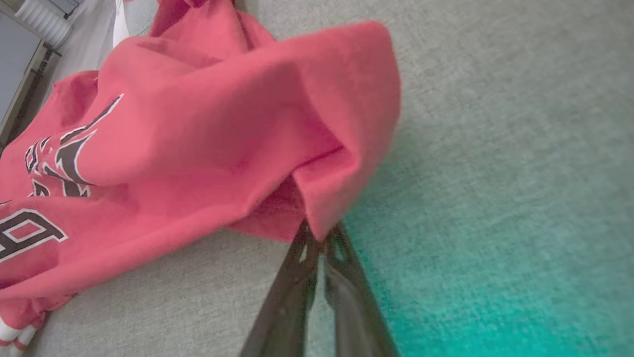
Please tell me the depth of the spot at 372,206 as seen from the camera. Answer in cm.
Around 9.8 centimeters.
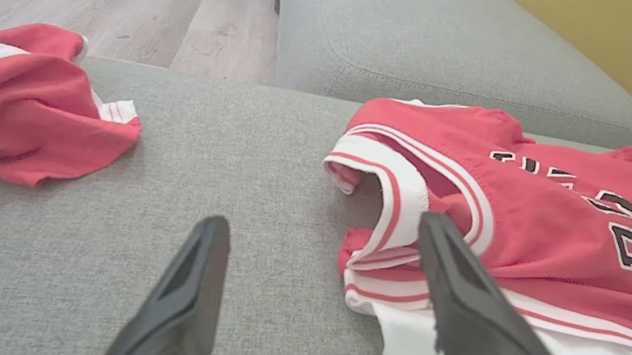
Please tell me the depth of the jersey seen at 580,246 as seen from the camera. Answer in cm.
Around 25.2 centimeters.
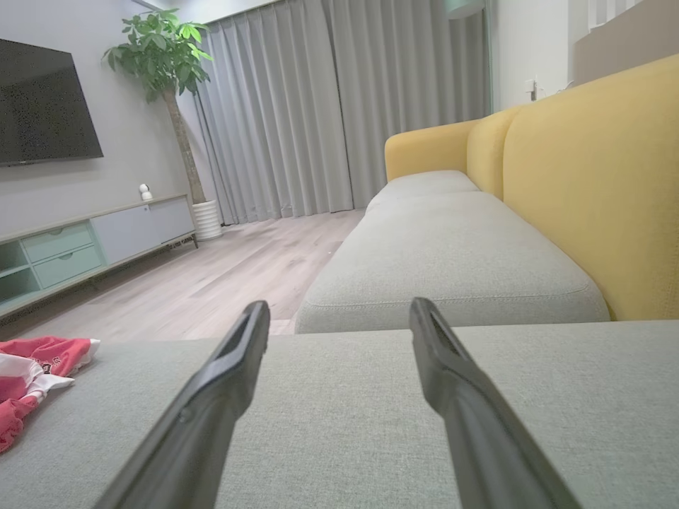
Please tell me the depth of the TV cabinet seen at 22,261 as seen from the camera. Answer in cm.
Around 178.4 centimeters.
